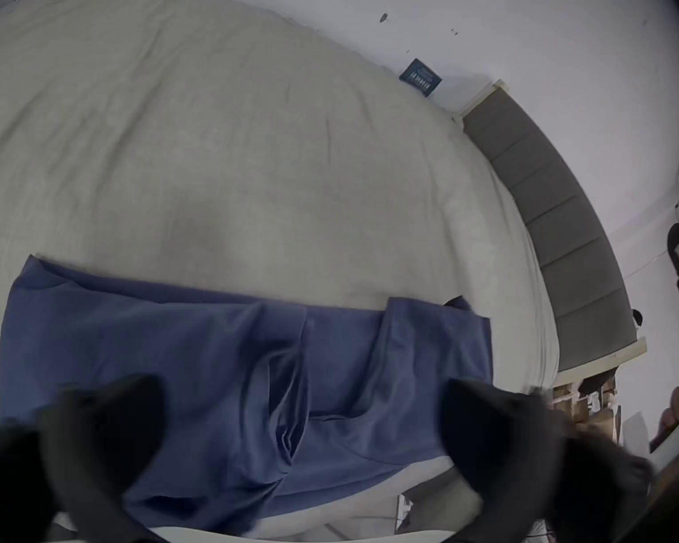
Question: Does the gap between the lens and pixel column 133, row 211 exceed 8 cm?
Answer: Yes.

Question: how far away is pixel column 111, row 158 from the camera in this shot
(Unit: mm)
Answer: That's 131 mm.

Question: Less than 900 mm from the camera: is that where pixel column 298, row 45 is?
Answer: Yes.

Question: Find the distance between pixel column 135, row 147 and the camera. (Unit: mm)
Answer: It's about 146 mm away.

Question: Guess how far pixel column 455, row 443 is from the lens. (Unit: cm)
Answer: That's 7.2 cm.

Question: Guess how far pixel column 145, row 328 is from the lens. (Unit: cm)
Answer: Depth: 11.8 cm.

